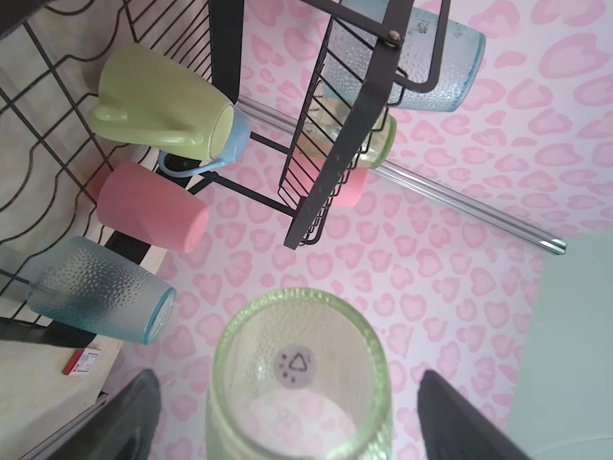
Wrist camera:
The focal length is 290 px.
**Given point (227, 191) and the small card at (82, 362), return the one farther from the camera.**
Looks like point (227, 191).

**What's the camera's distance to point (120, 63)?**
24.2 centimeters.

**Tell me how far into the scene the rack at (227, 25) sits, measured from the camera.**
About 39.5 centimeters.

